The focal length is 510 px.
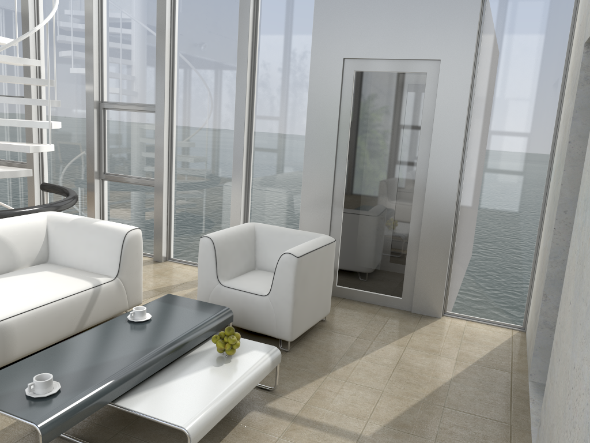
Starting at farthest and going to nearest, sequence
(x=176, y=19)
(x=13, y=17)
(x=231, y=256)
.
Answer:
(x=13, y=17) > (x=176, y=19) > (x=231, y=256)

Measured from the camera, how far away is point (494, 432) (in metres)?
2.72

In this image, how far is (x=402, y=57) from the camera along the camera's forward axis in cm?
412

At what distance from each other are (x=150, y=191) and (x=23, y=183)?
6.20ft

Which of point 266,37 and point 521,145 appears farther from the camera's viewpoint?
point 266,37

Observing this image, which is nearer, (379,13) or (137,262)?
(137,262)

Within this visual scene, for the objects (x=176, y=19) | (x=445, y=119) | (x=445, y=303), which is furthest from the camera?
(x=176, y=19)

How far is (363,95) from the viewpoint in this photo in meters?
4.32

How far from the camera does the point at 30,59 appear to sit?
5219mm

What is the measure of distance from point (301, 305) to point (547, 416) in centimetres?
168

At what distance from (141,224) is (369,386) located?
11.1 ft

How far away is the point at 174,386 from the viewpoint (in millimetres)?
2446

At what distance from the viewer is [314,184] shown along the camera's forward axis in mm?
4589

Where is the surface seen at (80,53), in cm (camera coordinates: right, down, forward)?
(-232, -182, 554)

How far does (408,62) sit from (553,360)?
2664 mm

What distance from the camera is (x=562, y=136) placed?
3.44m

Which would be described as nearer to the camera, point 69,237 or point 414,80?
point 69,237

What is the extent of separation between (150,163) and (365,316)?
279 cm

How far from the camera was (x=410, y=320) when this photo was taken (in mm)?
4238

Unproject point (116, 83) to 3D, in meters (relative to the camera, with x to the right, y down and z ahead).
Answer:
(-1.90, -1.46, 5.42)

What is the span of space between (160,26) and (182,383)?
374 centimetres

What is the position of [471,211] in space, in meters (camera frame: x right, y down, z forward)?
(1.45, -0.08, 4.20)

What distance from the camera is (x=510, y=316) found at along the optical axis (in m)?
4.21
